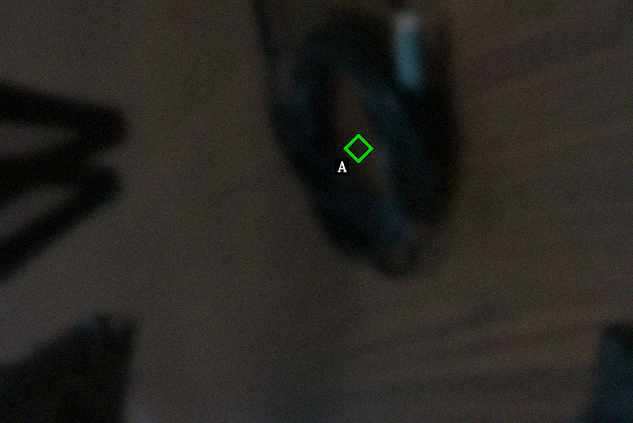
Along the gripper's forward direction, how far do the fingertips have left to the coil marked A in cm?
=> 21 cm.
